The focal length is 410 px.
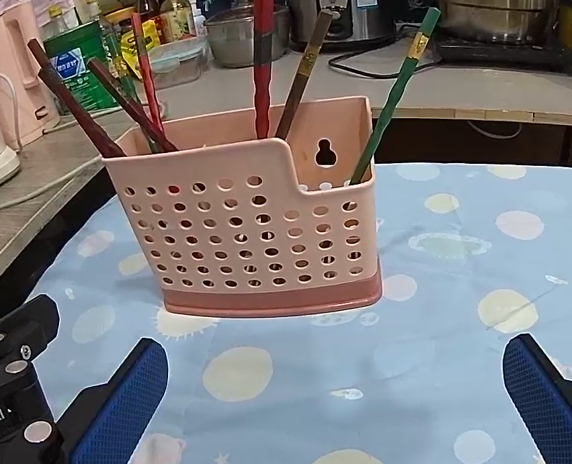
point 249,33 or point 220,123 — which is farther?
point 249,33

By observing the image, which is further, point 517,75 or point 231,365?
point 517,75

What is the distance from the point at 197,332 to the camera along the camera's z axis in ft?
1.06

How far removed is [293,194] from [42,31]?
0.92 metres

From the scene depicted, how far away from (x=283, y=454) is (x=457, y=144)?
1.788ft

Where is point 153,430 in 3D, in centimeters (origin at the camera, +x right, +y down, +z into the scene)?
(-9.4, 13.6, 25.4)

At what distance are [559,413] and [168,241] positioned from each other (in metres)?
0.28

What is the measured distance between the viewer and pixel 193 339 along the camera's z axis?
12.45 inches

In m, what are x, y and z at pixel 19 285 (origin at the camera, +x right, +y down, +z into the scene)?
(-0.322, 0.064, 0.423)

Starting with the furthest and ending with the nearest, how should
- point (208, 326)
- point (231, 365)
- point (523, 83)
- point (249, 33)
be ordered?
point (249, 33)
point (523, 83)
point (208, 326)
point (231, 365)

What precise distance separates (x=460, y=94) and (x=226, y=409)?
536 millimetres

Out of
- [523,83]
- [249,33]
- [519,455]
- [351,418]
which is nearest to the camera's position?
[519,455]

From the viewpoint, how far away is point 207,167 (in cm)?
25.4

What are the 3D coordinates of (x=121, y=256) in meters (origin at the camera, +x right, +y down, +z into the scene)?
(-0.176, 0.026, 0.422)

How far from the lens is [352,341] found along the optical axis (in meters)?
0.29

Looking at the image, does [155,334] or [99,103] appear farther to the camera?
[99,103]

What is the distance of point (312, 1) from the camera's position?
0.76 metres

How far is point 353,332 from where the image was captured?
29.5cm

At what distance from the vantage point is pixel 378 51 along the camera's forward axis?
0.80 m

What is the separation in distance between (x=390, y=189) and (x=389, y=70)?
1.150 ft

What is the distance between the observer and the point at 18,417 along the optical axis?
0.297ft

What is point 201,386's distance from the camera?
0.915ft

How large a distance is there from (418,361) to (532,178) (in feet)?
0.92
